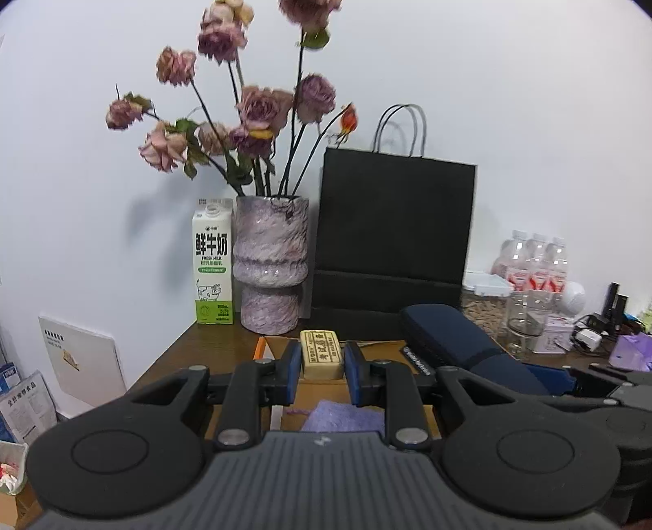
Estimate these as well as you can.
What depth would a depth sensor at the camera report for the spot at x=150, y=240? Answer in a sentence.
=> The z-distance from the camera to the spot at x=150, y=240 is 62.8 cm.
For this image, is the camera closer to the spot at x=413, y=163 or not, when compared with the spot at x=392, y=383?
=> nope
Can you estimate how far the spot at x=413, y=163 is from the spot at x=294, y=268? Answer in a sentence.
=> Going straight from the spot at x=294, y=268 to the spot at x=413, y=163 covers 26.2 cm.
